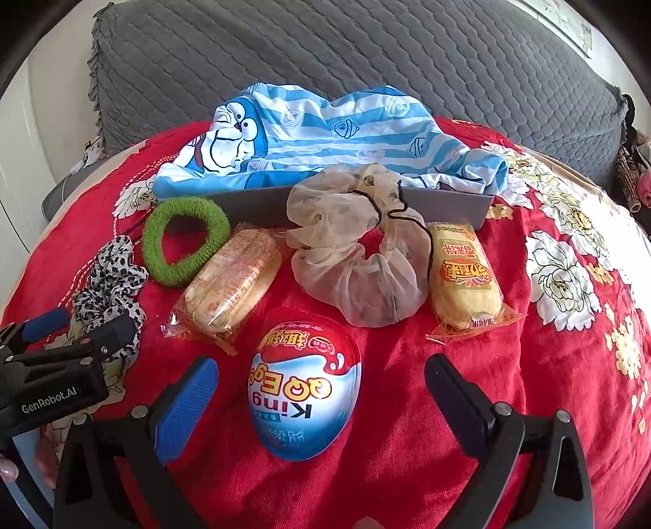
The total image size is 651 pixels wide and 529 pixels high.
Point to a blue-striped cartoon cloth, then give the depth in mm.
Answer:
(326, 138), 314 mm

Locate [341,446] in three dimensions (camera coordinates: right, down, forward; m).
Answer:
(0.008, 0.077, 0.101)

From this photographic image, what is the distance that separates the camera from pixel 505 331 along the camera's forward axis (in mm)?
125

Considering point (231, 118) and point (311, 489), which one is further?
point (231, 118)

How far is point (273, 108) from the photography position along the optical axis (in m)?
0.281

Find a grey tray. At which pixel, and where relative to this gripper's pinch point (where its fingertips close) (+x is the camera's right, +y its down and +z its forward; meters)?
(448,208), offset (0.098, -0.097, 0.046)

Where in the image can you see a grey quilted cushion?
[346,53]

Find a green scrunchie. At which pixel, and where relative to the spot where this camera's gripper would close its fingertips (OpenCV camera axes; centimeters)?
(185,240), offset (-12.2, -7.5, 6.4)

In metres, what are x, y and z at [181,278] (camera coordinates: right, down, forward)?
(-0.103, -0.004, 0.160)

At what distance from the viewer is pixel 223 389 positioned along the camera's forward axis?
0.121 meters

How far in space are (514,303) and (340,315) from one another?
0.404 feet

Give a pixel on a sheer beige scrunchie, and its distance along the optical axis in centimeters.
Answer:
[362, 252], 13.7 centimeters

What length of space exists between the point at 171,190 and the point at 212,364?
154 millimetres

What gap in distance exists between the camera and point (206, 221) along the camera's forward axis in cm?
17.0

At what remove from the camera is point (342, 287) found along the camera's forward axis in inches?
5.33

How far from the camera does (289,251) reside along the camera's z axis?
0.553ft

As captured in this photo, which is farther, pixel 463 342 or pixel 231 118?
pixel 231 118

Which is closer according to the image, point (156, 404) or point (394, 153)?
point (156, 404)

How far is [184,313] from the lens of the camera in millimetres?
132

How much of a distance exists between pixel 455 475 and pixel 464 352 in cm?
6.9

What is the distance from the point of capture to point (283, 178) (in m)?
0.180

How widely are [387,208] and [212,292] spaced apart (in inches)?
4.37
